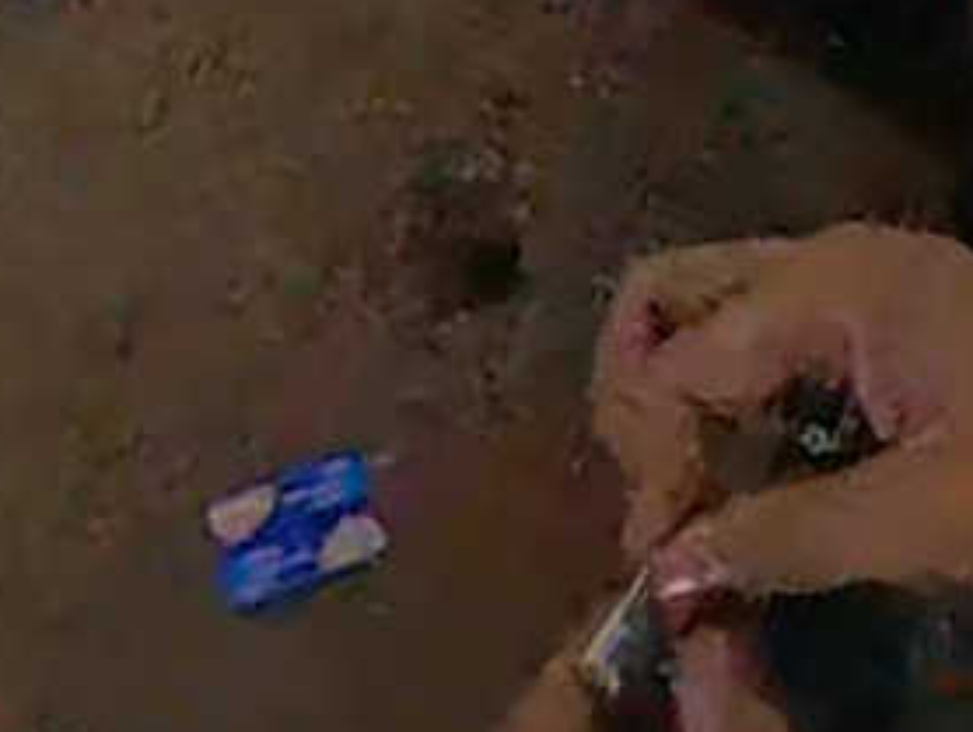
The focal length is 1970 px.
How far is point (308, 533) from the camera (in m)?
0.607
